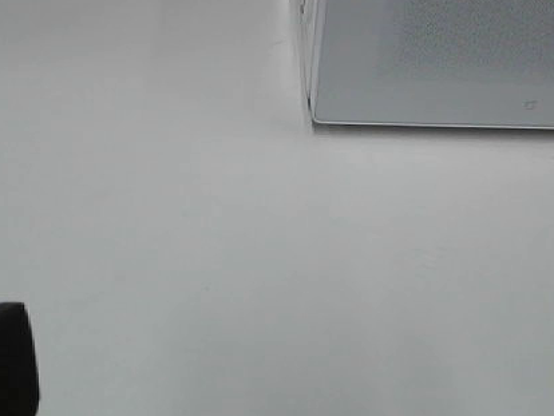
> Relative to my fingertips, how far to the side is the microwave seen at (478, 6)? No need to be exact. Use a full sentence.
The off-center distance of the microwave seen at (478, 6) from the gripper centerline is 13 centimeters to the right.
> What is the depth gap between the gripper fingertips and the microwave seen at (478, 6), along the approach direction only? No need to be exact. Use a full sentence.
The approach-axis offset between the TCP and the microwave seen at (478, 6) is 37 centimeters.
